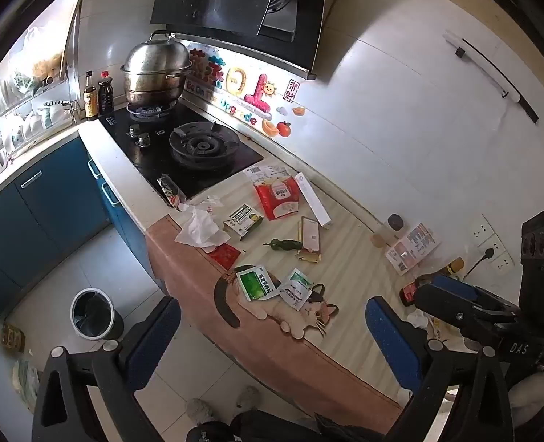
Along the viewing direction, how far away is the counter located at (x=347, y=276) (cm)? That's 57.0 cm.
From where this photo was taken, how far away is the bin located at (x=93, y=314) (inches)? Its depth is about 30.3 in.
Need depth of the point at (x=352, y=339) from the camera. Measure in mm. That's 452 mm.
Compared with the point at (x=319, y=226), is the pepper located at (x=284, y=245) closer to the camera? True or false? True
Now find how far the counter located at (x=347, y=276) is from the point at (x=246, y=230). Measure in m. My estimate is 0.300 m.
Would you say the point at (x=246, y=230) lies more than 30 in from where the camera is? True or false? False
